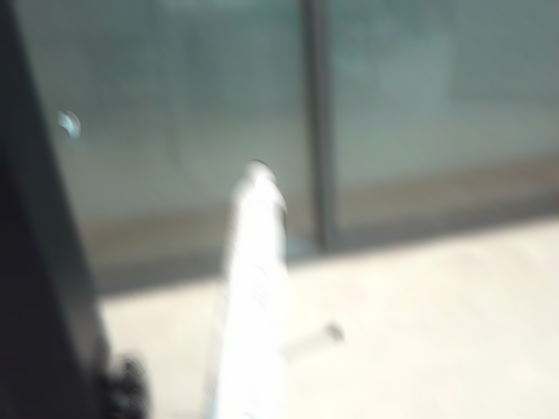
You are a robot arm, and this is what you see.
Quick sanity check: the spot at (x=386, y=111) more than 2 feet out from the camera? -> Yes.
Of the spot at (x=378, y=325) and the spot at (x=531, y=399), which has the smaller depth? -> The spot at (x=531, y=399).
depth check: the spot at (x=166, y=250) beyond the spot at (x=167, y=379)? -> Yes.
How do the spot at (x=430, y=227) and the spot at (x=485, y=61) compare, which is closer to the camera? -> The spot at (x=485, y=61).
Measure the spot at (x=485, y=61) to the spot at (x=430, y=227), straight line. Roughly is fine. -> 2 feet.
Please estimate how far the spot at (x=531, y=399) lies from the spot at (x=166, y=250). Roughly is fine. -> 4 feet.
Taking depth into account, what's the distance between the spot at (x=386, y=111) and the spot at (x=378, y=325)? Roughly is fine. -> 2 feet.
